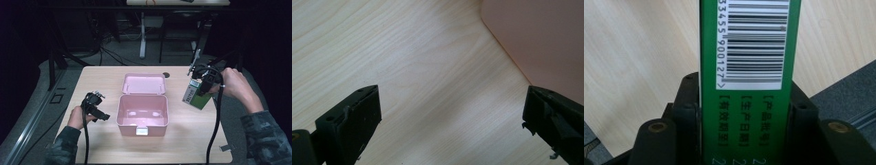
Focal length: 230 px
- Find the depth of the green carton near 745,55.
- 7.2 cm
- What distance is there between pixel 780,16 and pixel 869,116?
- 135.4 cm
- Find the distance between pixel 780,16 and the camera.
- 6.9 cm
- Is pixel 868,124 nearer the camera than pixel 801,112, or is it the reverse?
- Pixel 801,112
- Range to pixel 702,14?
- 6.7 cm
